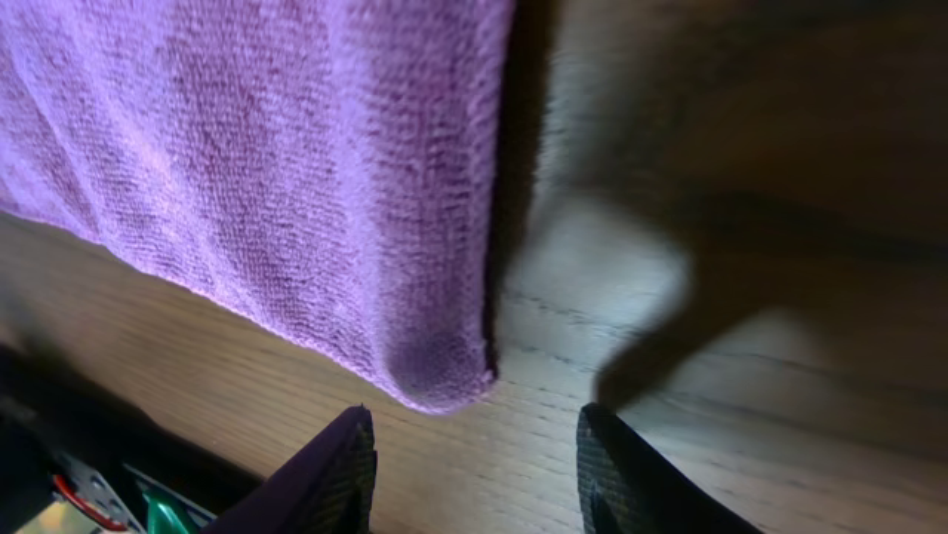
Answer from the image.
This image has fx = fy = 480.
What is the distance between the camera and the cloth near x=248, y=140 (millimetres)? No need to be exact.
Roughly 100 millimeters from the viewpoint.
left/right + up/down from the gripper axis to the cloth near x=248, y=140
In millimetres, please. No need to be exact.
47 millimeters left and 53 millimeters up, roughly.
